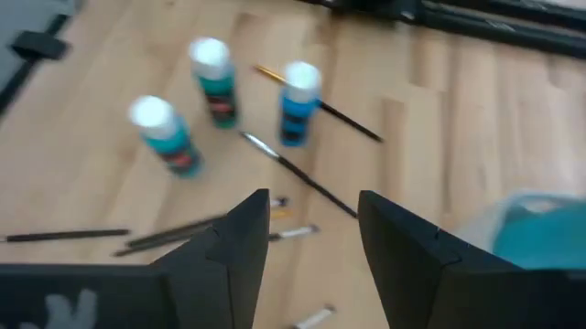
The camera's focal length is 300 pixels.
Pulling the small bottle near (x=161, y=123) toward the side edge of the photo it's farthest from: left or right?
right
If the small bottle near (x=161, y=123) were exchanged with the blue bottle near (x=299, y=94), would the small bottle near (x=161, y=123) have to travel leftward in the camera's view?
no
